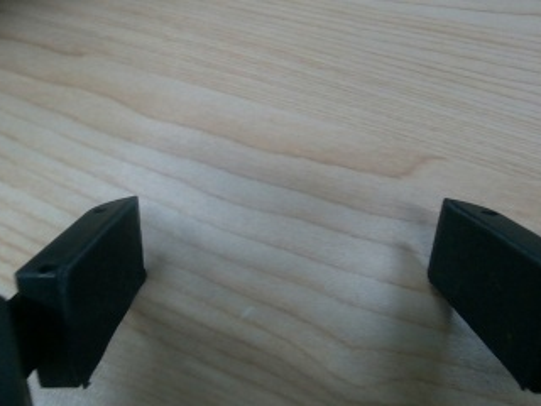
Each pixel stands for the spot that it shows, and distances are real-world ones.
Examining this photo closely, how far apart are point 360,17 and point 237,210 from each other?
0.102 meters

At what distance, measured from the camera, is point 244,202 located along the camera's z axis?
0.369ft

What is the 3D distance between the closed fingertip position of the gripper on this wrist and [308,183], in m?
0.016

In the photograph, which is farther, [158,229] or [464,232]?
[158,229]

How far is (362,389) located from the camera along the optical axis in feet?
0.297

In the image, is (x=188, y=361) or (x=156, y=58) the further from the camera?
(x=156, y=58)

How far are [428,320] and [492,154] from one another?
2.42 inches

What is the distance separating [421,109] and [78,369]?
0.127 m

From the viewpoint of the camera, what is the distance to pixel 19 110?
0.125 m

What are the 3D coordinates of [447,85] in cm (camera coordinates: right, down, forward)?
(6.4, -4.3, 13.8)

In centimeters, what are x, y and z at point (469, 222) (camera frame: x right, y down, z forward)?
(4.1, 0.4, 7.9)

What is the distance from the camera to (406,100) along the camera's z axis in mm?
133

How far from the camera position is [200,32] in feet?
0.482

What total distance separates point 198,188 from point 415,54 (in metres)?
0.099

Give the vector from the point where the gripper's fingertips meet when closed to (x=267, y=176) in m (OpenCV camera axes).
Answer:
(-0.003, -0.015, 0.004)

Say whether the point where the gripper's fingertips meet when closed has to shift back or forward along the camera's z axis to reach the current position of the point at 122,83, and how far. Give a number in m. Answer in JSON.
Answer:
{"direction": "forward", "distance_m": 0.020}

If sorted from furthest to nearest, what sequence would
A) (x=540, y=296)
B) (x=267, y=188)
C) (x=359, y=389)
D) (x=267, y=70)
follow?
(x=267, y=70), (x=267, y=188), (x=359, y=389), (x=540, y=296)

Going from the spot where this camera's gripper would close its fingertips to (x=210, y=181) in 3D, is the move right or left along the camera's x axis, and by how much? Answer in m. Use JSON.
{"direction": "left", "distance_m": 0.021}

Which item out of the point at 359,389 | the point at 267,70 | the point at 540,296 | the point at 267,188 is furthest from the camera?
the point at 267,70

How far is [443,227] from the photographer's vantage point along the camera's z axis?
8.7 centimetres

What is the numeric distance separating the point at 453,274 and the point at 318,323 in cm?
3.5

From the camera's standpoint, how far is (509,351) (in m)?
0.069

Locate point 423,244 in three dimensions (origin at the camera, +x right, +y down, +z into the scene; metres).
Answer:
(0.044, 0.012, 0.108)

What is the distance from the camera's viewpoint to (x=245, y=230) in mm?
108

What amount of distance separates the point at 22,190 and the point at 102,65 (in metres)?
0.057

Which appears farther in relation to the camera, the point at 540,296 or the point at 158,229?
the point at 158,229

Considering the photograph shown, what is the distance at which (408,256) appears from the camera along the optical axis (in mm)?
107
